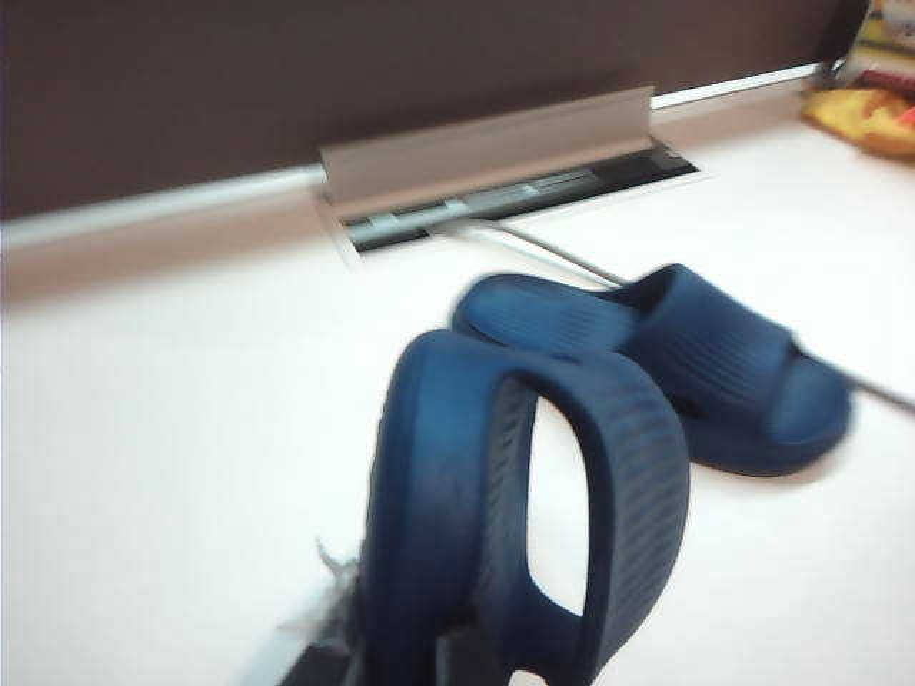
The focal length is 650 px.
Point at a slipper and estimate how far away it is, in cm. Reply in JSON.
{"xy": [761, 406], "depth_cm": 39.9}
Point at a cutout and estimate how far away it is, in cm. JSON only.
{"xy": [558, 489], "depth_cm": 40.8}
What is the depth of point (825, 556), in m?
0.380
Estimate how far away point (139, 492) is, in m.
0.402
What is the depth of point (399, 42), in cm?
57.8
